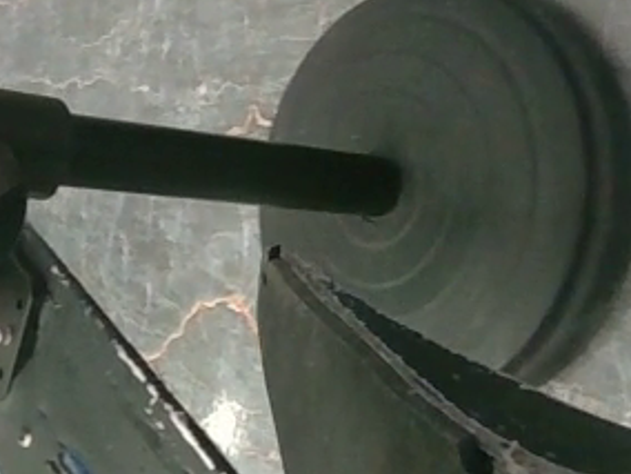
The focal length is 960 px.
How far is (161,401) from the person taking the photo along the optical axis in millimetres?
372

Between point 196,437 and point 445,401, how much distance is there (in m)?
0.27

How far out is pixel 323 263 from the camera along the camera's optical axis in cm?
28.3

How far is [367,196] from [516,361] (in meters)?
0.05

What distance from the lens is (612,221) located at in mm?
232

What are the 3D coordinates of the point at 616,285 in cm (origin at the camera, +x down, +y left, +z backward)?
(1.0, -6.4, -23.7)

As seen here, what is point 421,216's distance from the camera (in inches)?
10.19

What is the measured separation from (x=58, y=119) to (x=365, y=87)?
10.4 centimetres

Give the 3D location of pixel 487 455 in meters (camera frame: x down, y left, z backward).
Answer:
(0.016, -0.012, -0.080)

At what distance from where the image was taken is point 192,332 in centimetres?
36.1

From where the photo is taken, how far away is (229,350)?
343 mm

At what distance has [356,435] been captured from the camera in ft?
0.35

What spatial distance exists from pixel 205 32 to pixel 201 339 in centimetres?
11.6

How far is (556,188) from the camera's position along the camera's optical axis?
0.773 feet

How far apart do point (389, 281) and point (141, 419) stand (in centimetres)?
16.0

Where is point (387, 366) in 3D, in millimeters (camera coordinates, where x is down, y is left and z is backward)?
(13, -6, -103)

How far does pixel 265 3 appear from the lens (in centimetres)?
34.0
